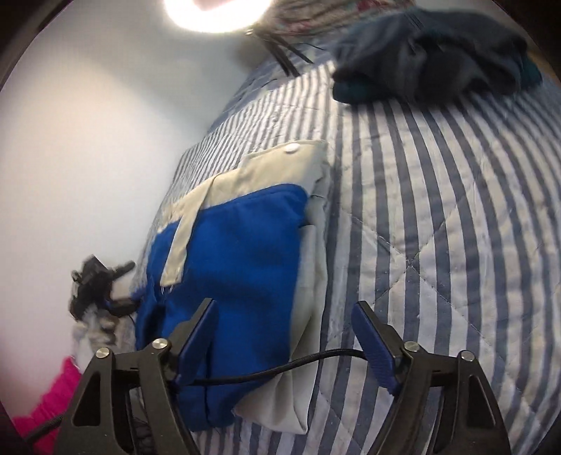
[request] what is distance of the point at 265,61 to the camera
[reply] around 88.2 centimeters
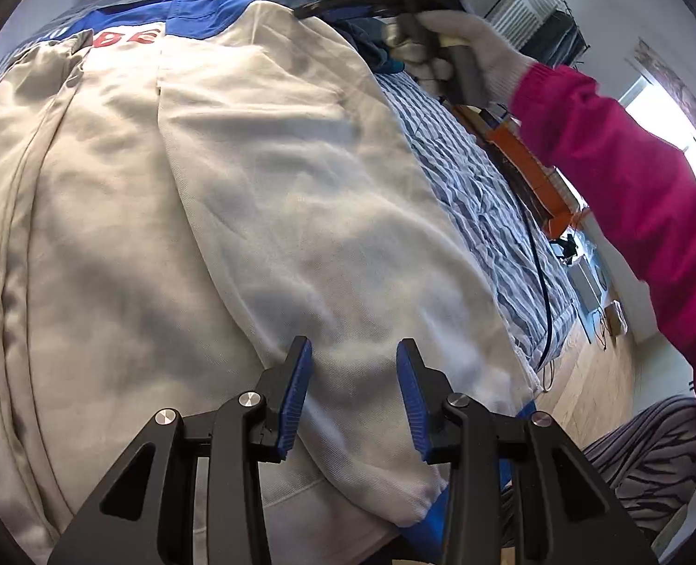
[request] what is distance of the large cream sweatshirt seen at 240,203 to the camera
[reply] around 14.2 centimeters
